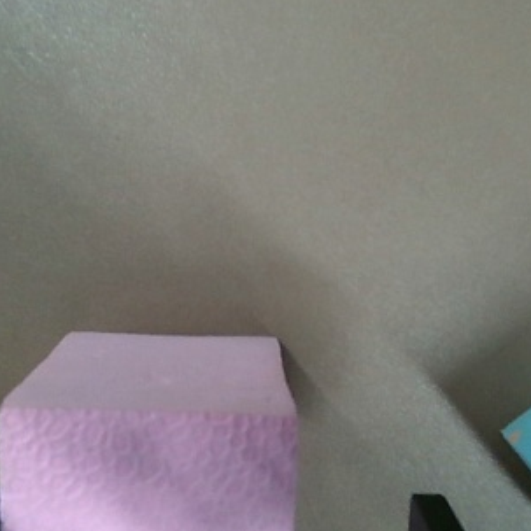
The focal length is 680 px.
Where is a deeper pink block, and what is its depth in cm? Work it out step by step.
Pixel: (148, 447)
Edge pixels: (0, 506), (292, 509)
Size in pixels = √((292 − 0)² + (509 − 506)²) = 292 px
True size ≈ 5.7 cm
Distance = focal length × true size ÷ size in pixels = 680 × 5.7 ÷ 292 = 13.3 cm
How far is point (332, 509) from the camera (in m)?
0.20
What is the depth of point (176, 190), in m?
0.19
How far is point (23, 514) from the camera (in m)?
0.13
